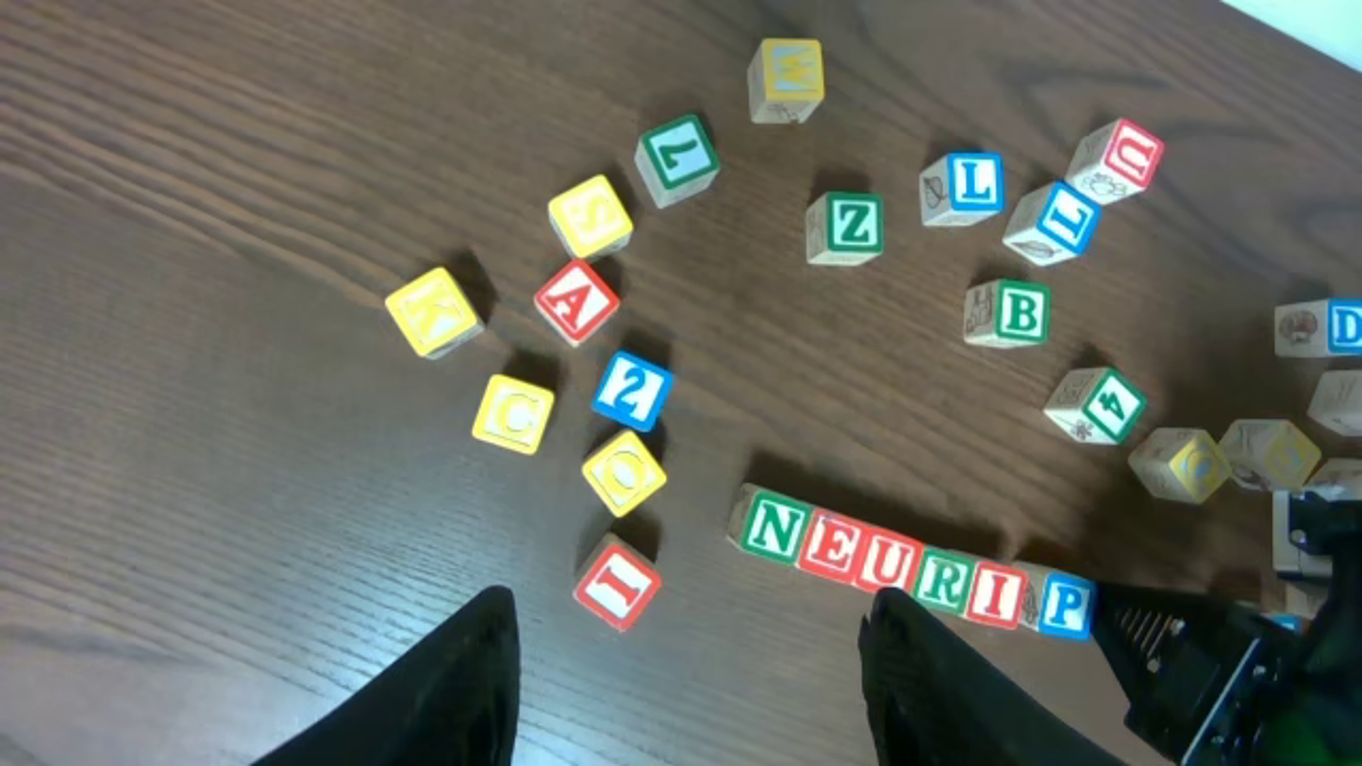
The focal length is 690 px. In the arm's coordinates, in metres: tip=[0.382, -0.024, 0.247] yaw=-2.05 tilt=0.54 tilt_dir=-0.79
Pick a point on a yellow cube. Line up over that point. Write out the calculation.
Yellow cube: at (622, 471)
Going straight down, the gripper lands at: (592, 485)
Gap right in the image ≈ 0.013 m
Gap up in the image ≈ 0.007 m
Image right, in the arm's axes = (cos(yaw), sin(yaw)) = (cos(-2.05), sin(-2.05)) = (-0.461, -0.887)
Image up, in the arm's axes = (-sin(yaw), cos(yaw)) = (0.887, -0.461)
Move = gap right · image right + gap up · image up = 0.013 · (-0.461, -0.887) + 0.007 · (0.887, -0.461) = (0.000, -0.015) m
Goal = tip + move = (0.382, -0.024) + (0.000, -0.015) = (0.382, -0.039) m
Length of the move = √(0.000² + (-0.015)²) = 0.015 m
Lined up before the move (within 0.02 m)? 0.015 < 0.02, so yes
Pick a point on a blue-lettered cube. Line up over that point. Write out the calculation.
Blue-lettered cube: at (962, 188)
Going straight down, the gripper lands at: (592, 485)
Gap right in the image ≈ 0.183 m
Gap up in the image ≈ 0.150 m
Image right, in the arm's axes = (cos(yaw), sin(yaw)) = (cos(-2.05), sin(-2.05)) = (-0.461, -0.887)
Image up, in the arm's axes = (-sin(yaw), cos(yaw)) = (0.887, -0.461)
Move = gap right · image right + gap up · image up = 0.183 · (-0.461, -0.887) + 0.150 · (0.887, -0.461) = (0.049, -0.231) m
Goal = tip + move = (0.382, -0.024) + (0.049, -0.231) = (0.431, -0.255) m
Length of the move = √(0.049² + (-0.231)²) = 0.236 m
Lined up before the move (within 0.02 m)? 0.236 ≥ 0.02, so no
